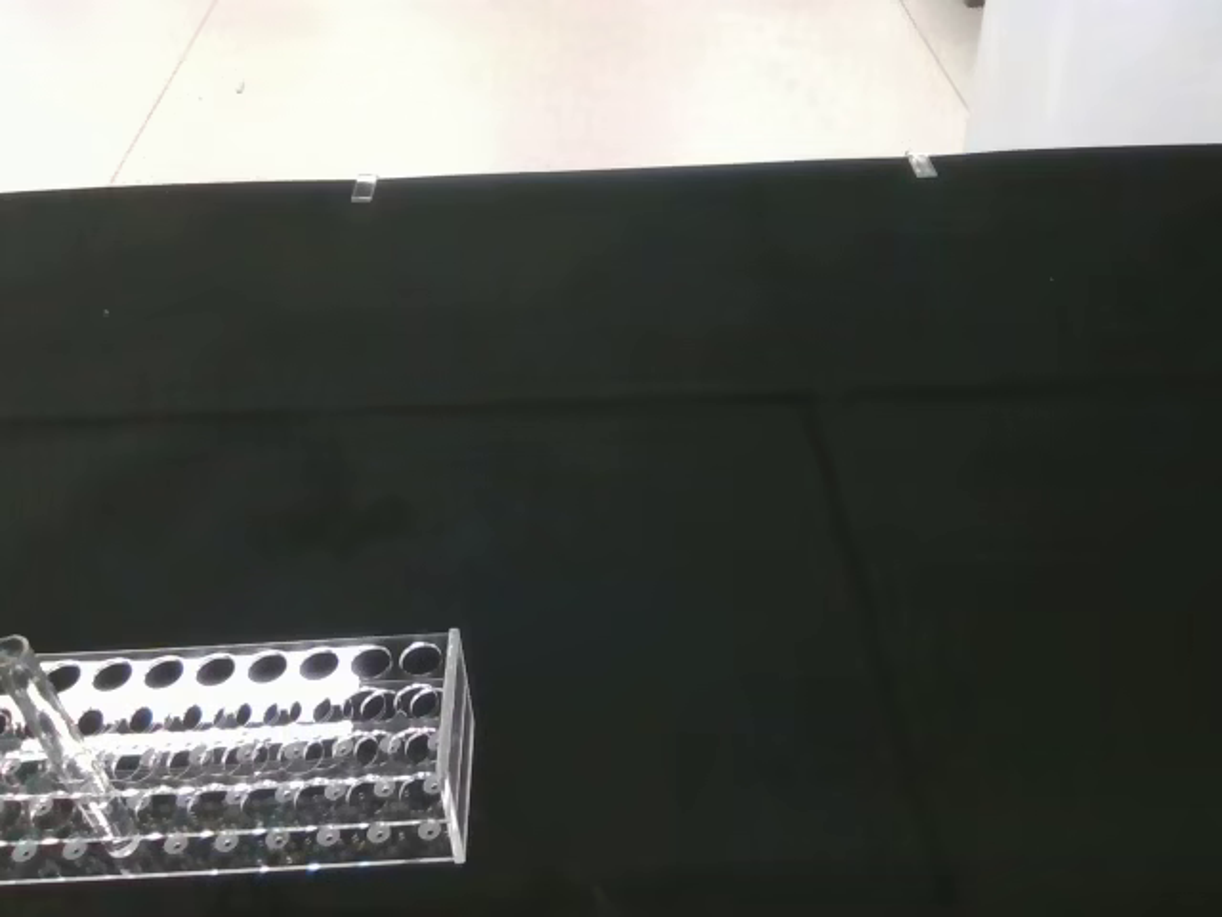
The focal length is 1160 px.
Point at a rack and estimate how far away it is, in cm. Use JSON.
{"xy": [249, 746], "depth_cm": 53.4}
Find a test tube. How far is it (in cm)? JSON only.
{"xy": [52, 749], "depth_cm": 49.7}
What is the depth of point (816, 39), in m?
3.00
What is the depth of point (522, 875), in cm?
54.0
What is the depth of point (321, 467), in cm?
75.9
